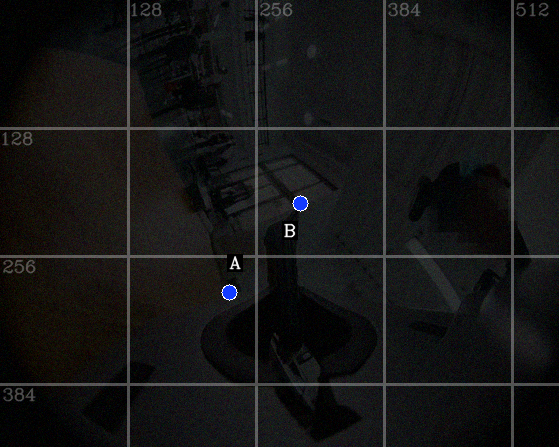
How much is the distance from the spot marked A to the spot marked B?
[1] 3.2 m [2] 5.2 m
1

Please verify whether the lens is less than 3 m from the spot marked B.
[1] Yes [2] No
2

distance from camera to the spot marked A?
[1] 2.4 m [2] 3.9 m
1

